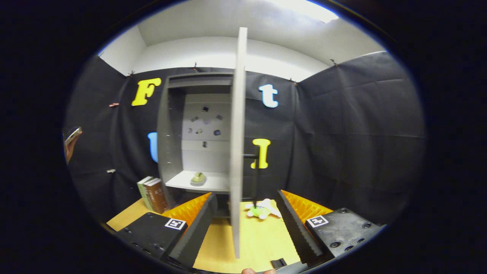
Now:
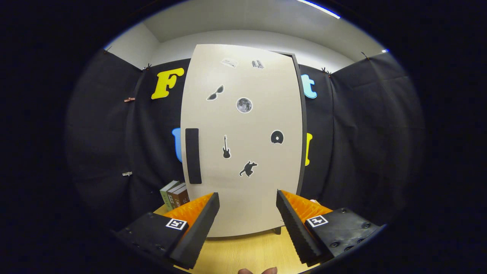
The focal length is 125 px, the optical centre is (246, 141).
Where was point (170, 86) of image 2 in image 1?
[148, 95]
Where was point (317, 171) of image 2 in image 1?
[276, 174]
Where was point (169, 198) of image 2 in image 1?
[144, 189]
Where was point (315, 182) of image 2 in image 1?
[275, 184]
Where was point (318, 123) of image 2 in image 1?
[277, 130]
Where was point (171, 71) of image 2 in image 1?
[149, 81]
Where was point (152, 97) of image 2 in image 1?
[132, 104]
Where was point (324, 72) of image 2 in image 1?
[291, 81]
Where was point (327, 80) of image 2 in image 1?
[292, 89]
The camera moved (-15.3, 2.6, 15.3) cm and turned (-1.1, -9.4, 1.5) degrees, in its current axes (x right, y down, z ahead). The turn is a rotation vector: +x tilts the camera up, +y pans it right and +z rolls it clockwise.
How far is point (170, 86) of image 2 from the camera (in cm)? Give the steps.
Same point in image 1: (148, 95)
Lens distortion: too large to triangulate
Depth ~ 78.2 cm
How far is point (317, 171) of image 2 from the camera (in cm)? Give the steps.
Same point in image 1: (276, 174)
Lens distortion: too large to triangulate
Depth ~ 101.8 cm
